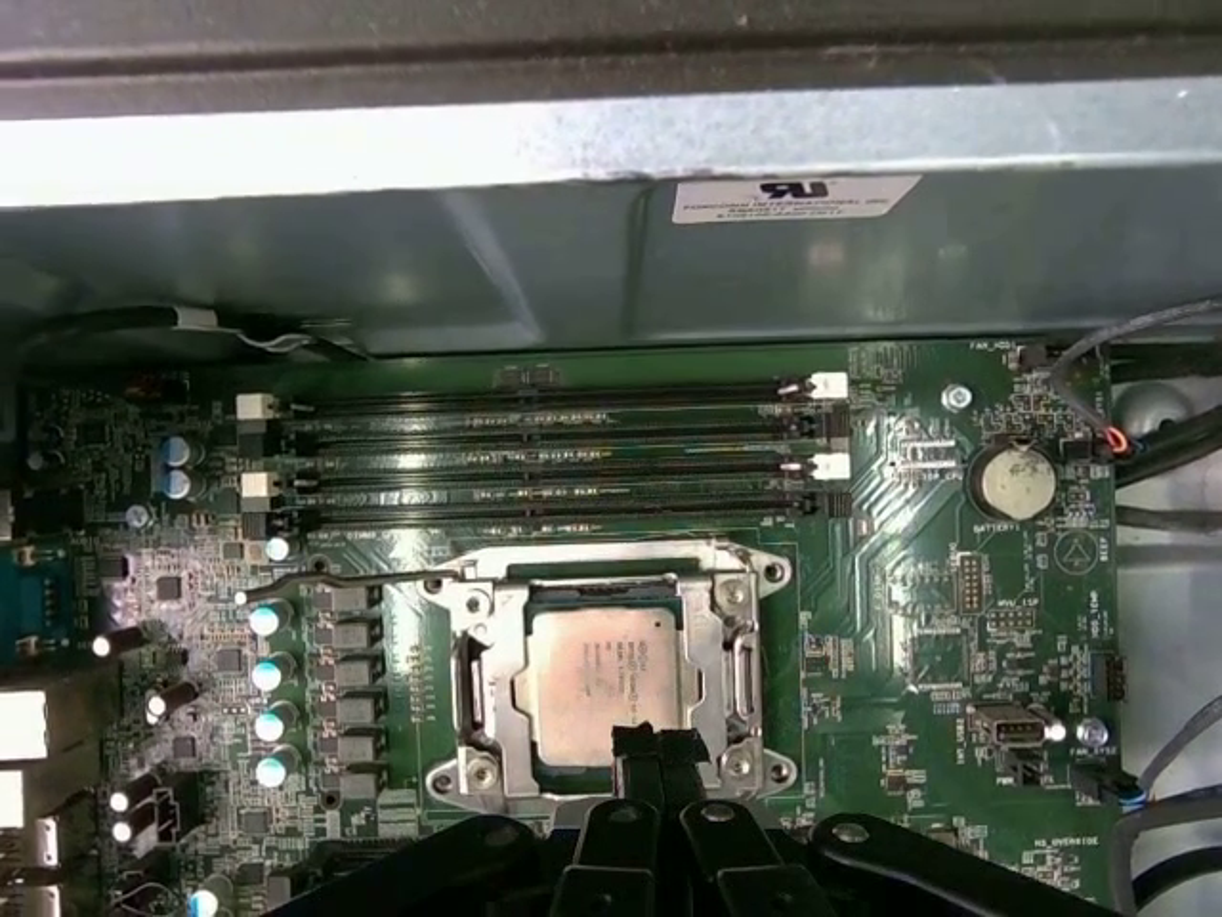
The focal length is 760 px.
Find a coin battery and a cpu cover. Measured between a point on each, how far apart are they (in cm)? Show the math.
Coin battery: at (1011, 480), depth ≈ 20.2 cm
Cpu cover: at (480, 673), depth ≈ 20.4 cm
Offset in the image plane ≈ 15.3 cm
Depth offset = 20.4 - 20.2 = 0.2 cm
Distance = sqrt(offset in the image plane^2 + depth offset^2) = sqrt(15.3^2 + 0.2^2) = 15.3 cm
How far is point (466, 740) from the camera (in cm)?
20.5
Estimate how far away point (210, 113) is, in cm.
6.0
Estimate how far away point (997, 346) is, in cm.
20.8
